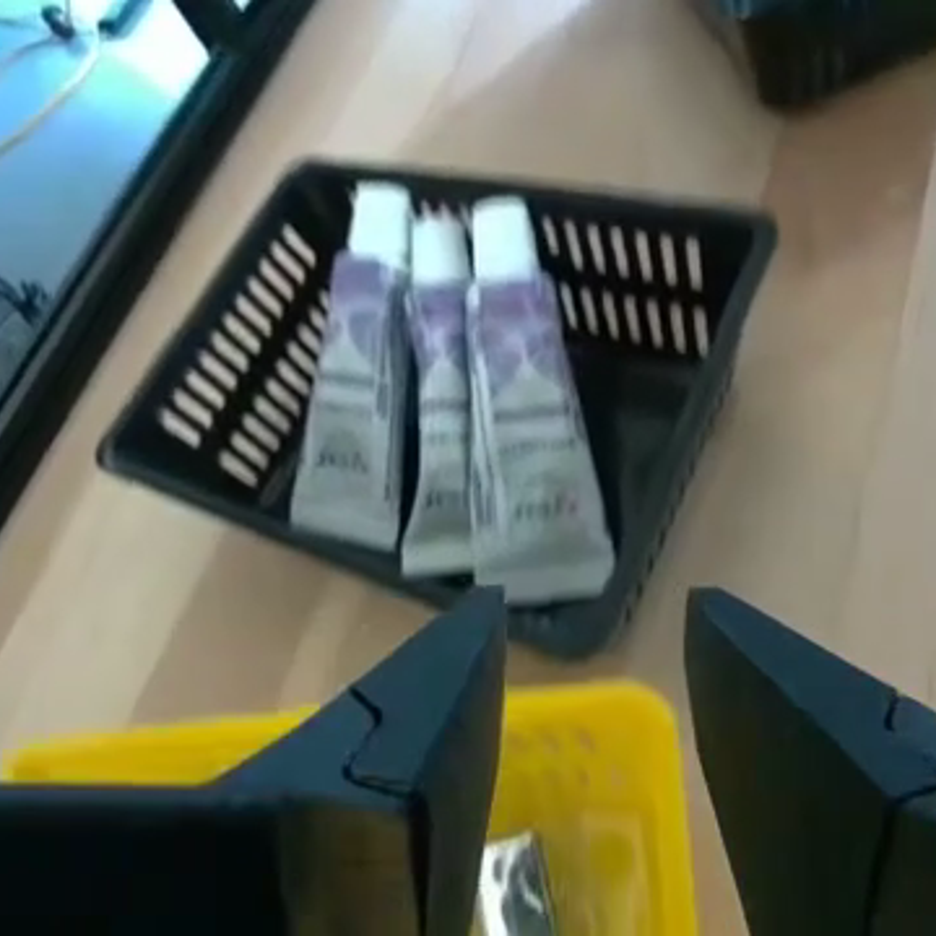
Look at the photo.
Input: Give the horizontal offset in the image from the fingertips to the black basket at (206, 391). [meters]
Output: Should be 0.101 m to the left.
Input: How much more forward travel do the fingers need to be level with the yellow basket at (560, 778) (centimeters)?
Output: 4.3 cm or so.
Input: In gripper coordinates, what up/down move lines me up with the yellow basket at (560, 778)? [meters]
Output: The gripper should go 0.060 m down.
